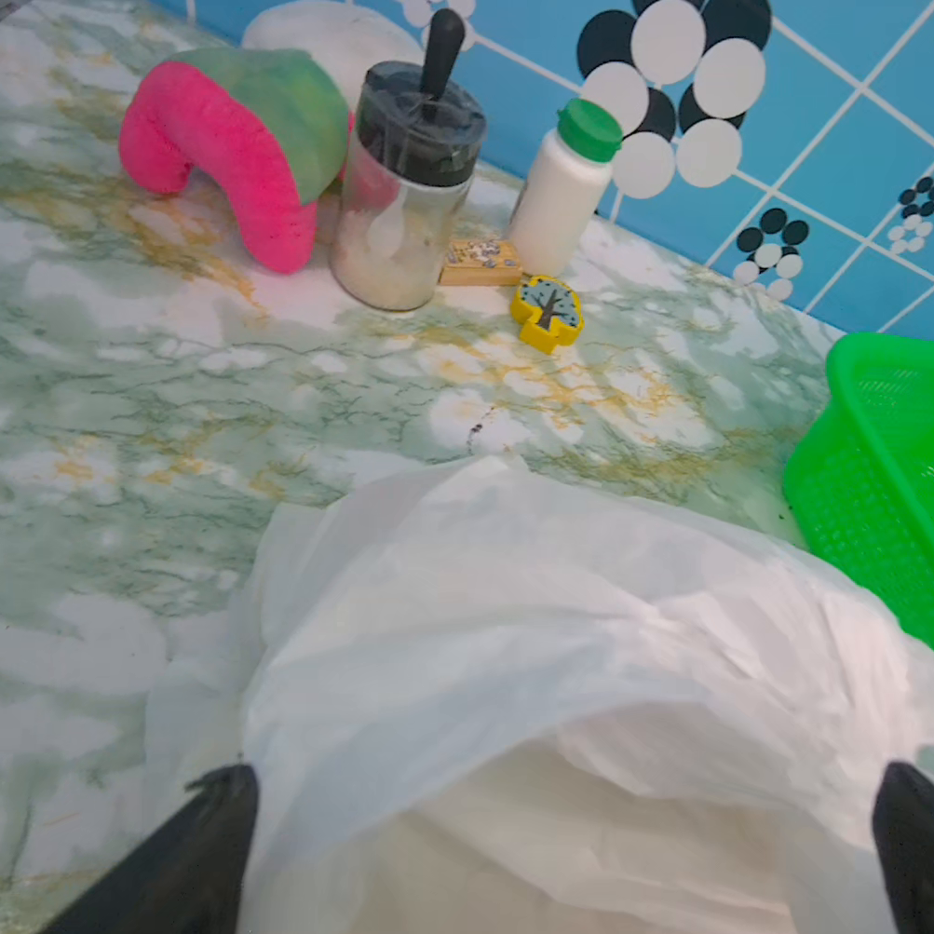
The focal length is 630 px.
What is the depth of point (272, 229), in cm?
33.2
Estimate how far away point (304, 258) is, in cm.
35.3
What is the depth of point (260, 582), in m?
0.26
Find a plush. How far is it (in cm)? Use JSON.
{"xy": [238, 114], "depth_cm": 30.8}
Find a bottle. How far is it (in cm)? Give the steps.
Position in the image: (573, 164)
Edge pixels: (529, 174), (597, 202)
Size in the image = sqrt((597 - 529)^2 + (202 - 174)^2) = 74 px
Physical size: about 4.7 cm
Distance = focal length * physical size / size in the image = 630 * 4.7 / 74 = 40.0 cm
